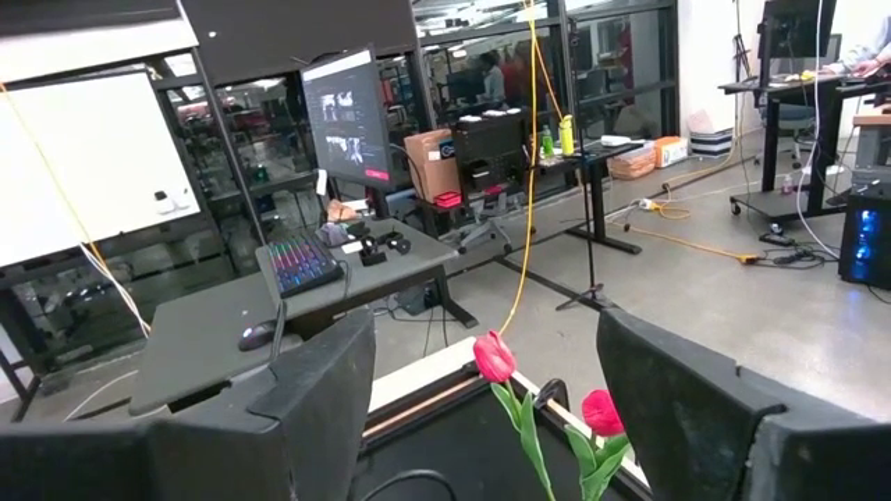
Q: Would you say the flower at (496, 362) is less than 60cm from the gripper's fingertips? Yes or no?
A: yes
